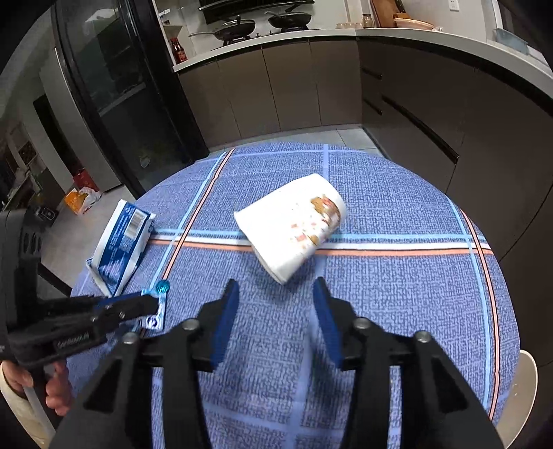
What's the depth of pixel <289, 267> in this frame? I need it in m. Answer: ~0.146 metres.
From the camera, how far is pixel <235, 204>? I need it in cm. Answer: ~24.2 centimetres.
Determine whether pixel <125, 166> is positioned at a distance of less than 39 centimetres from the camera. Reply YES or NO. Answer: NO.
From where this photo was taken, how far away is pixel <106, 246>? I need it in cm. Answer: ~18.8 centimetres.
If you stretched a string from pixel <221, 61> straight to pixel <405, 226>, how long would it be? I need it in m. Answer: ~1.516 metres.
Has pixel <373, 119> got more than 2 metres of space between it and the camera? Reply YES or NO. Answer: NO.
